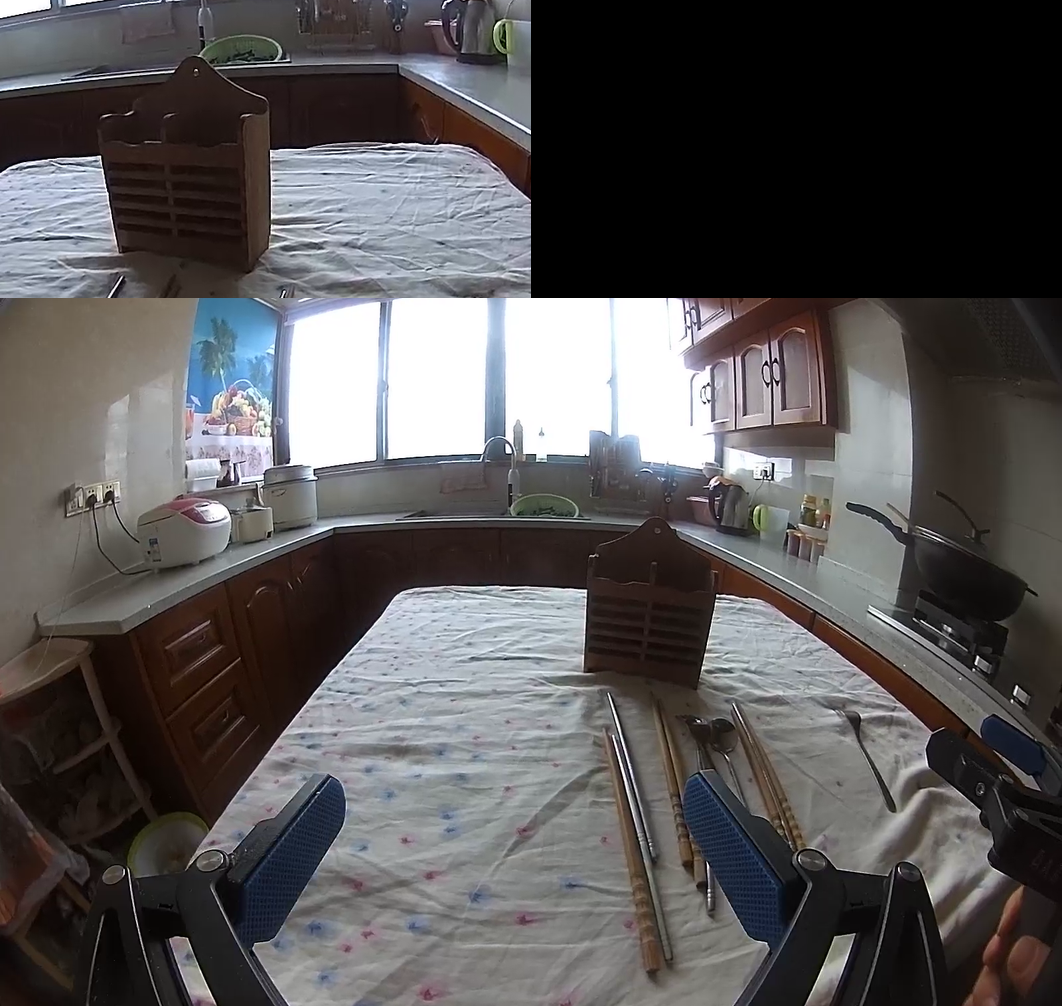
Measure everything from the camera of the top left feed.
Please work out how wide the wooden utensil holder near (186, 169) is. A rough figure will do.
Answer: 16 cm
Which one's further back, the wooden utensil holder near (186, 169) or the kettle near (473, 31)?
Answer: The kettle
